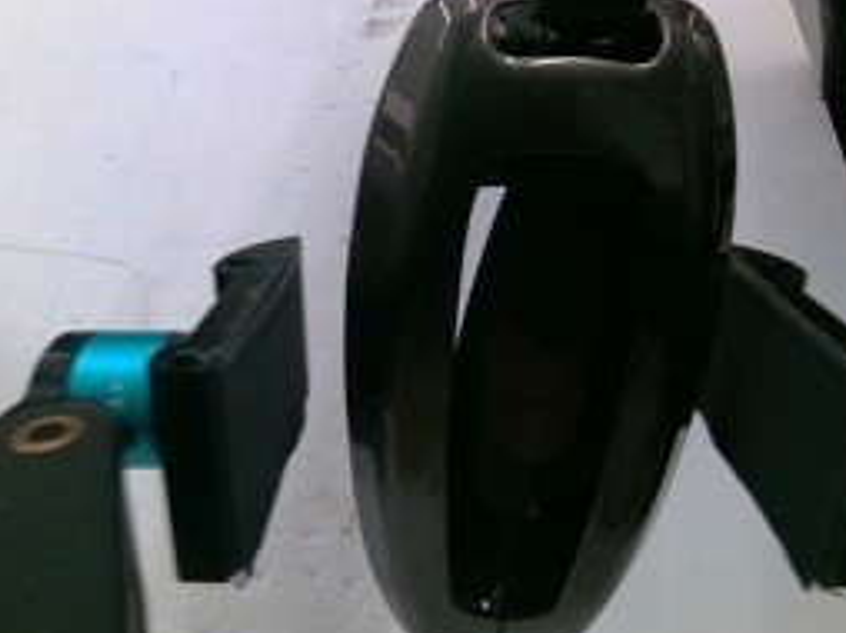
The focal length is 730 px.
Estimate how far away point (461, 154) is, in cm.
7.2
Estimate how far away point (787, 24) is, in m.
0.361
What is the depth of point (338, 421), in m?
0.233
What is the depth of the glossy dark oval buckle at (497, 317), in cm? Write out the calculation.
Real size ≈ 4.1 cm
Opposite edges: (346, 306), (708, 333)
Size in pixels = √((708 - 346)² + (333 - 306)²) = 363 px
Distance = focal length × real size / size in pixels = 730 × 4.1 / 363 = 8.2 cm
